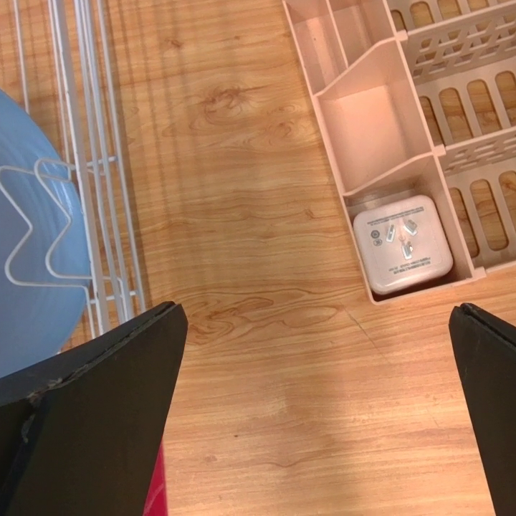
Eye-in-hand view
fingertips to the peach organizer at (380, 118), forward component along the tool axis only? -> The peach organizer at (380, 118): 22.6 cm.
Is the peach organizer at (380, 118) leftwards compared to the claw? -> No
